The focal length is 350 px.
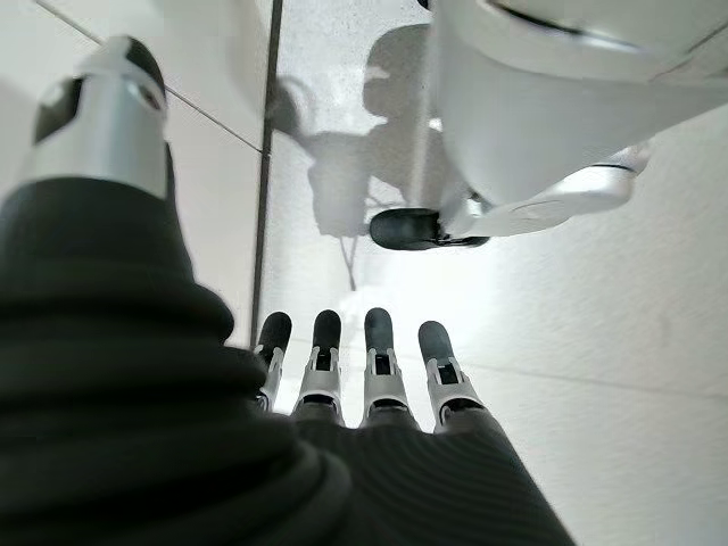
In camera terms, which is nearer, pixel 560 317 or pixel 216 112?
pixel 216 112

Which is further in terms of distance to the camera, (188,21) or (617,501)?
(617,501)

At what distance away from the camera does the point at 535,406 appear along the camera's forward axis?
554 millimetres

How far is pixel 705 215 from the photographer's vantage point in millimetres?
525

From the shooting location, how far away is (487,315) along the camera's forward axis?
560 millimetres

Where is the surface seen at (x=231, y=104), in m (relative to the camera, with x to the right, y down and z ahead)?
(-0.126, -0.172, 0.419)

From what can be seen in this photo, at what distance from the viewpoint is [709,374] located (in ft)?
1.733

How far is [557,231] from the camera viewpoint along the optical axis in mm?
546

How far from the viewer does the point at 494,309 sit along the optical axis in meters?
0.559

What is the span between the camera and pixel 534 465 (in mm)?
555

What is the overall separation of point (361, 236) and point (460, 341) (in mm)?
229

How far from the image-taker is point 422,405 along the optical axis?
0.571 meters

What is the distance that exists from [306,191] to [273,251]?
0.379 feet

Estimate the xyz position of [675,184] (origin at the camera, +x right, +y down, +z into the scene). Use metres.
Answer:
(0.486, -0.097, 0.529)

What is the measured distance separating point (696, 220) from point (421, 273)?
395 millimetres

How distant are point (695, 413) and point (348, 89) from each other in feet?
2.345

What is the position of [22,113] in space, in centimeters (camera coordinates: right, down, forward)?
(-17.3, -7.5, 19.9)

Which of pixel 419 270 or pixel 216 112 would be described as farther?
pixel 419 270

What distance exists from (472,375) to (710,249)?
0.384 m

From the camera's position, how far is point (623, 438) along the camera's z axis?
0.542m

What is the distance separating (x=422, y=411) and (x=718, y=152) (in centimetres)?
57.4
